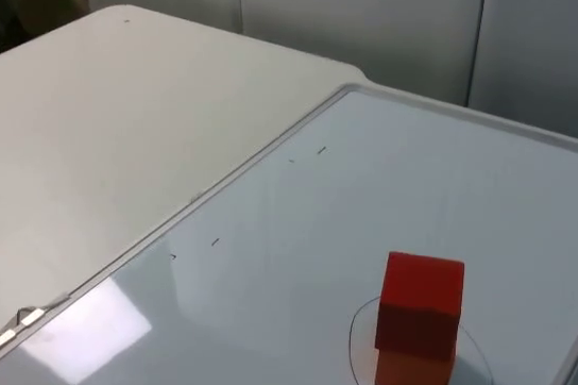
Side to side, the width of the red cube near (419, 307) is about 49 millimetres.
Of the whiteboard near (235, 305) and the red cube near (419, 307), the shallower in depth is the red cube.
